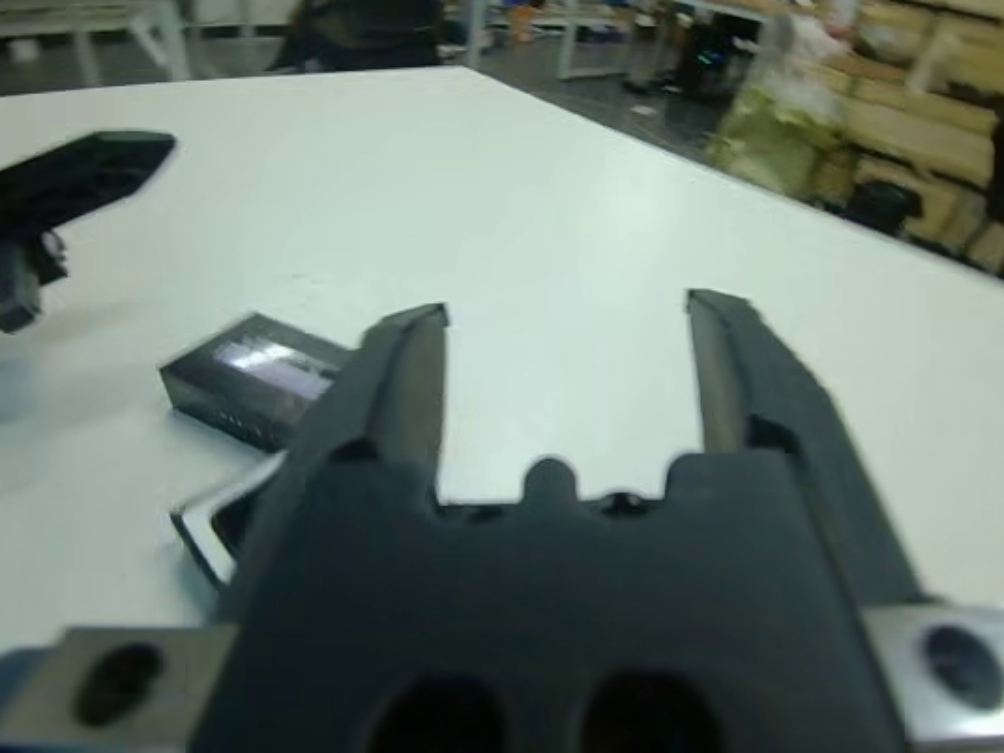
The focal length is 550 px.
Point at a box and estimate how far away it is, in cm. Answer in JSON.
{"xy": [255, 377], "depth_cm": 25.0}
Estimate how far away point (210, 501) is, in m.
0.20
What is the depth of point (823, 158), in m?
2.17
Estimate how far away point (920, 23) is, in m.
2.26
